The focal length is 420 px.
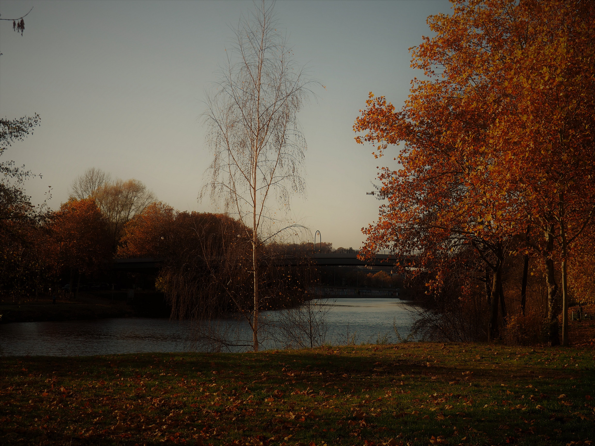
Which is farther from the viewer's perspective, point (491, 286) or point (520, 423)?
point (491, 286)

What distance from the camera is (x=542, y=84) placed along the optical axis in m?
10.2

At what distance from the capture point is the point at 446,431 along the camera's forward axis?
18.0 ft

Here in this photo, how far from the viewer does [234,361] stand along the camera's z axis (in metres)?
10.8

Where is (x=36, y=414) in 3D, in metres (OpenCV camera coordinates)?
(-3.83, 2.81, 6.12)

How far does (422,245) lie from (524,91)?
19.2ft

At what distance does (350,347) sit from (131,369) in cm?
699

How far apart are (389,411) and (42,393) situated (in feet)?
19.8

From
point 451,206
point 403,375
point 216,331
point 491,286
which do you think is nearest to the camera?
point 403,375

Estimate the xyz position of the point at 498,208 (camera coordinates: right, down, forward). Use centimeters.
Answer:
(514, -38, 1070)

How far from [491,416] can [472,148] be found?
7669 millimetres

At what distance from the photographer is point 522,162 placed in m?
10.4

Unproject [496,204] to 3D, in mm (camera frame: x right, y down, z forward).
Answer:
(5083, -479, 10648)

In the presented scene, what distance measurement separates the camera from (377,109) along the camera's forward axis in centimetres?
1428

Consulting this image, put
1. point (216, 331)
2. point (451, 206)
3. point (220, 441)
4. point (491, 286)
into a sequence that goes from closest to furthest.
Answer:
point (220, 441), point (451, 206), point (216, 331), point (491, 286)

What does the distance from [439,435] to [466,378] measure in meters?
3.56

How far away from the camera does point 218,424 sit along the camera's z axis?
5934 mm

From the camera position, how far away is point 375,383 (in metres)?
8.34

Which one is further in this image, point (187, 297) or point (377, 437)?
point (187, 297)

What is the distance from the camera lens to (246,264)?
1423 centimetres

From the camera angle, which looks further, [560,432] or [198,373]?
[198,373]

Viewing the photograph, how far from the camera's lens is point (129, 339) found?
26578 mm

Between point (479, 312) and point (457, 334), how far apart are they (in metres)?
1.72
